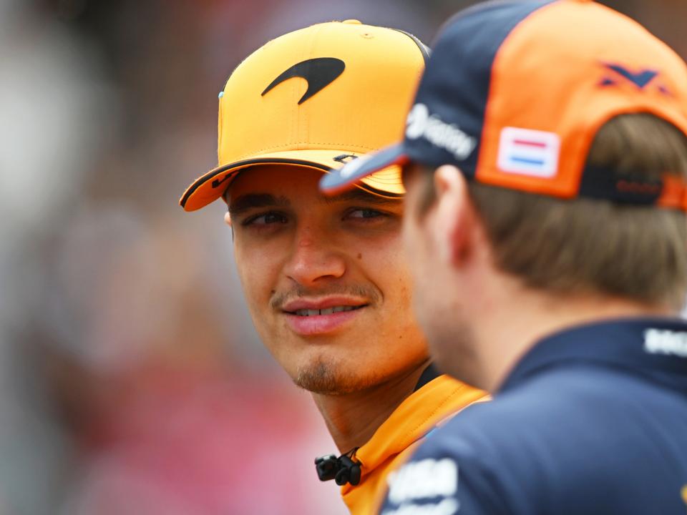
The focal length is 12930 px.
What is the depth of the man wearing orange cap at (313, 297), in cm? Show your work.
Endpoints: (285, 33), (369, 514)
True size ≈ 30.4 cm
Size in pixels = √((369 - 285)² + (514 - 33)²) = 488 px
Depth = focal length · true size / size in pixels = 12930 · 30.4 / 488 = 805.5 cm
